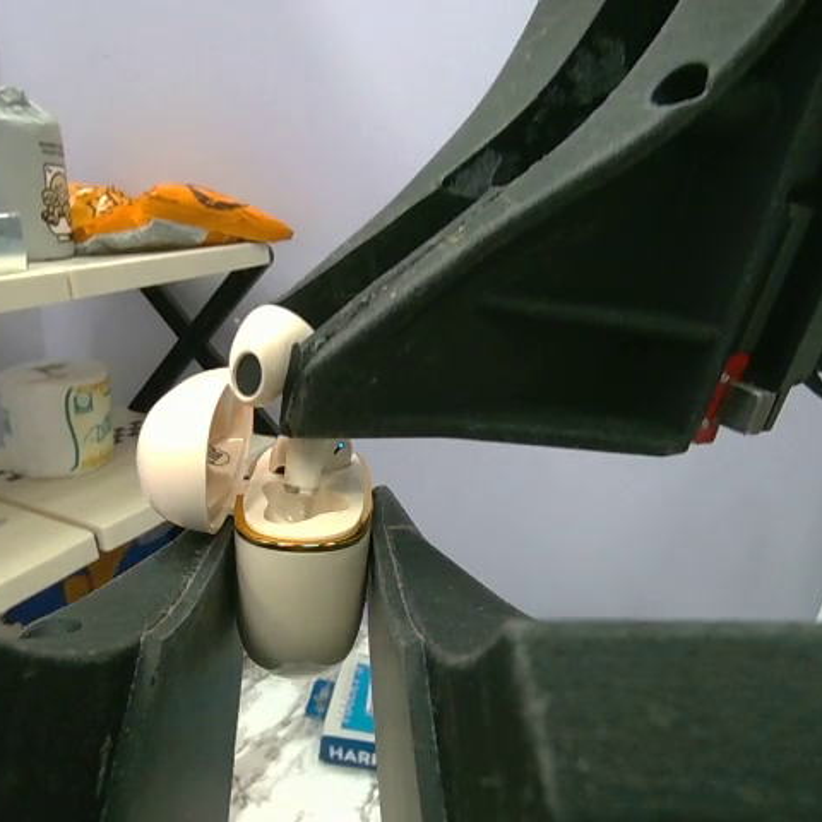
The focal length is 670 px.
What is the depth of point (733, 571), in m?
0.684
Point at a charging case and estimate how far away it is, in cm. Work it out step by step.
Position in the image: (300, 569)
Edge pixels: (189, 379), (356, 634)
Size in pixels = sqrt((356 - 189)^2 + (634 - 379)^2) = 305 px
Real size: about 5.1 cm
Depth = focal length * real size / size in pixels = 670 * 5.1 / 305 = 11.2 cm
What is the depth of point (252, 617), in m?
0.109
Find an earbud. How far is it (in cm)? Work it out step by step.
Position in the image: (273, 329)
Edge pixels: (240, 400), (286, 310)
Size in pixels = sqrt((286 - 240)^2 + (400 - 310)^2) = 101 px
Real size: about 1.7 cm
Depth = focal length * real size / size in pixels = 670 * 1.7 / 101 = 11.3 cm
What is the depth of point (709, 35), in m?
0.106
